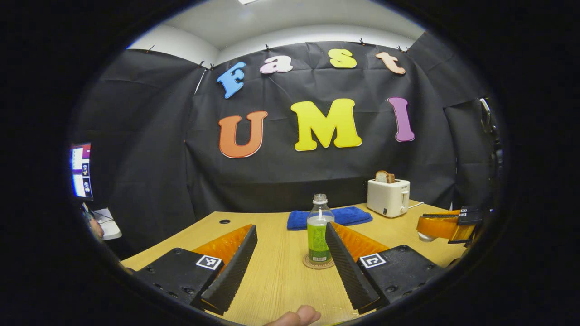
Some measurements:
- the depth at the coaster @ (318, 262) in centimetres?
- Estimated at 24.2cm.
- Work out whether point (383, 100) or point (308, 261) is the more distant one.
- Point (383, 100), I'd say.
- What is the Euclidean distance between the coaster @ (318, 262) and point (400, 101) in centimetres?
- They're about 94.1cm apart.
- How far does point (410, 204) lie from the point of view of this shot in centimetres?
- It's 48.7cm away.
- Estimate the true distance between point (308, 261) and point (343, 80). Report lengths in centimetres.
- It's about 92.0cm.
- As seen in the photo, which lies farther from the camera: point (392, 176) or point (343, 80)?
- I think point (343, 80).
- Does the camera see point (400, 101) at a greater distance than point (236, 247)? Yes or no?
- yes
